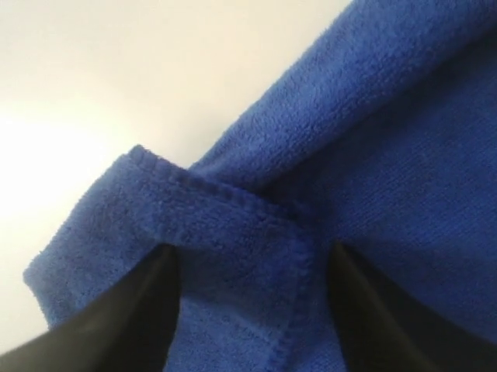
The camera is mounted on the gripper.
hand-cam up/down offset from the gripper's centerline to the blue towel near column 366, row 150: up 0.034 m
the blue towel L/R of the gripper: right
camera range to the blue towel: 0.123 m
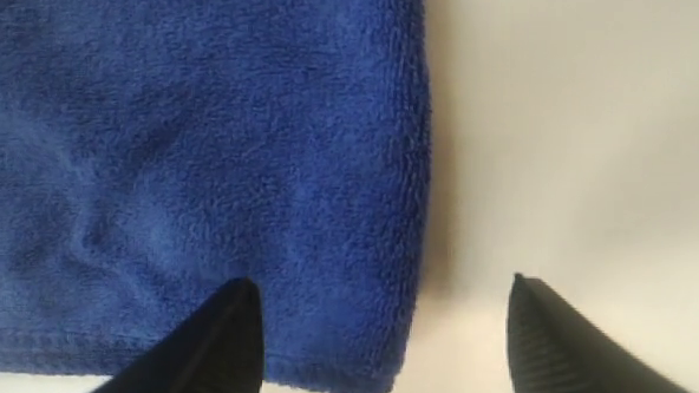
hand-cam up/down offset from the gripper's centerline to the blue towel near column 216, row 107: up 0.036 m
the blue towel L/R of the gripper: left
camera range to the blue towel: 0.138 m
